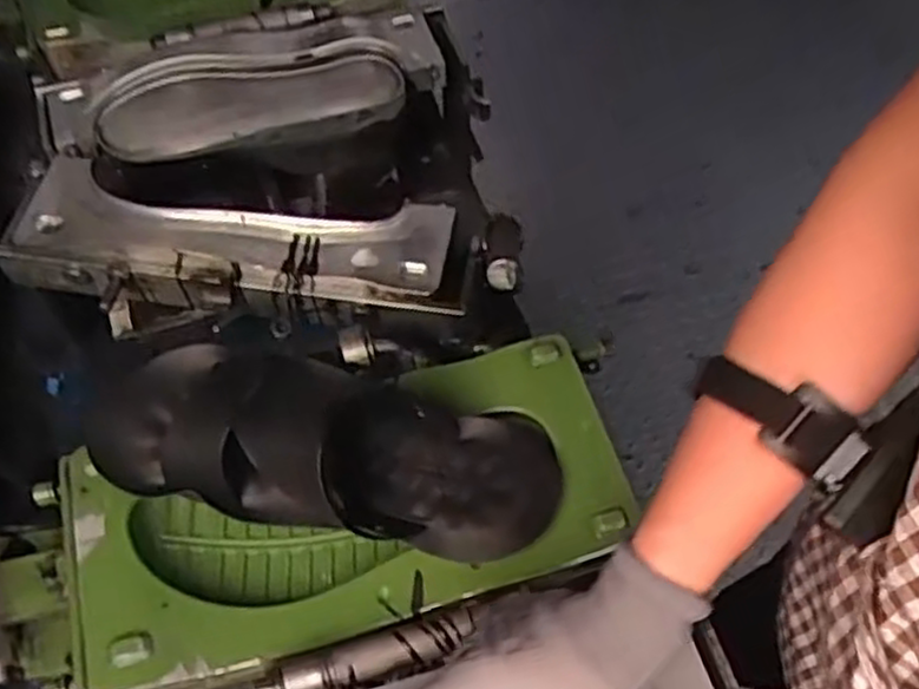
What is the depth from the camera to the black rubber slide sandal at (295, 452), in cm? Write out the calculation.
Edge pixels: (91, 393), (558, 505)
Real size across the view ~ 30.6 cm
Size in pixels = sqrt((558 - 91)**2 + (505 - 393)**2) = 480 px
Focal length ~ 850 px
Depth = focal length * real size / size in pixels = 850 * 30.6 / 480 = 54.2 cm
